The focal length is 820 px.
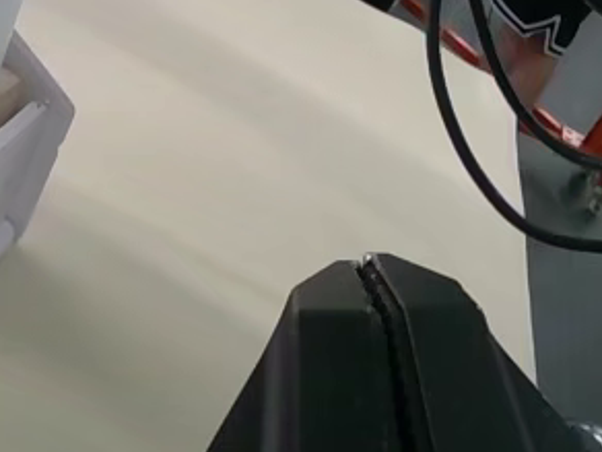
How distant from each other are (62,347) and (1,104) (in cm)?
8.6

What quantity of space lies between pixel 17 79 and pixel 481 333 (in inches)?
8.55

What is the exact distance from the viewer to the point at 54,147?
27.8cm

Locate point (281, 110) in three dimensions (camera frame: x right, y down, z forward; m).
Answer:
(-0.011, -0.068, 0.475)

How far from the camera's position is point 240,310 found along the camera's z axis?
0.334 m

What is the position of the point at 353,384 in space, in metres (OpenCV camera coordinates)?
(0.004, 0.013, 0.069)

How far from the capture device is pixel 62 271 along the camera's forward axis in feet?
1.007

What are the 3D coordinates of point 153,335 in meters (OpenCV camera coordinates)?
(-0.055, 0.040, 0.305)

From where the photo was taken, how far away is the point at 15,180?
27.2 centimetres

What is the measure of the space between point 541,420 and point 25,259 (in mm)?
265

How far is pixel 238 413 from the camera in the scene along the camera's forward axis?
0.075 meters

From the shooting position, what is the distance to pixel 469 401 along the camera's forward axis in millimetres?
67

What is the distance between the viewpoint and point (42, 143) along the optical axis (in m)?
0.275

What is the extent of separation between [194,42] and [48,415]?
0.286 m

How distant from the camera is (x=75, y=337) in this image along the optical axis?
0.287m

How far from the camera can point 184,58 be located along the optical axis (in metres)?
0.470
